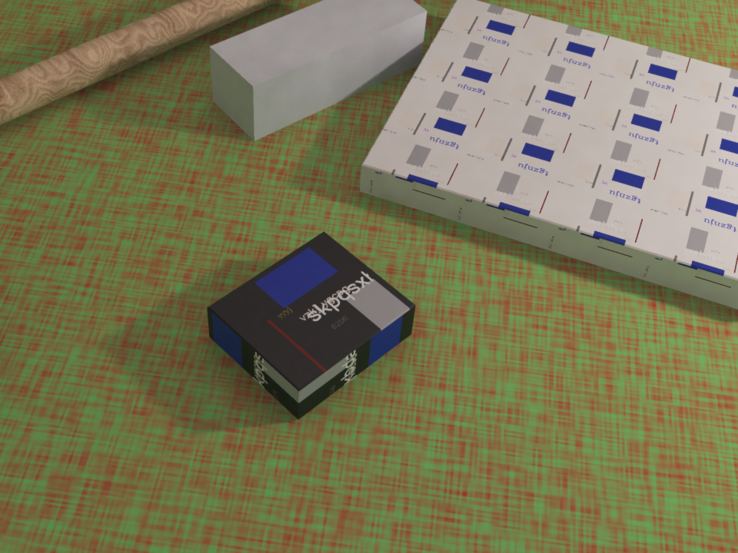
Prompt: Of the block at (x=314, y=60) and the box at (x=310, y=323), which is a longer way from the camera?
Response: The block.

Prompt: Work out how far the spot at (x=250, y=23) is from the camera's viewpoint. Use cm. No need to be exact.
Response: 75 centimetres.

Prompt: From this vantage point, how far off is the spot at (x=719, y=272) in cm? No need to be exact.
Response: 59 centimetres.

Prompt: Give me the depth of the spot at (x=336, y=8). Use cm. No need to be exact.
Response: 69 centimetres.

Prompt: Distance between the block at (x=314, y=60) and the box at (x=310, y=323) please
Use cm. No need to be exact.
Response: 19 centimetres.

Prompt: I want to know how far the spot at (x=474, y=208) is from the camera. Use cm. No need to be exact.
Response: 62 centimetres.

Prompt: If I'm looking through this camera, how far away is the spot at (x=174, y=24) in cm? No need to be exact.
Response: 70 centimetres.

